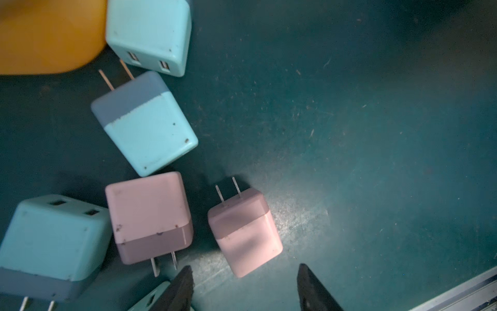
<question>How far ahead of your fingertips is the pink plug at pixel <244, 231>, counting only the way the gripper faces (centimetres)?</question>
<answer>approx. 2 centimetres</answer>
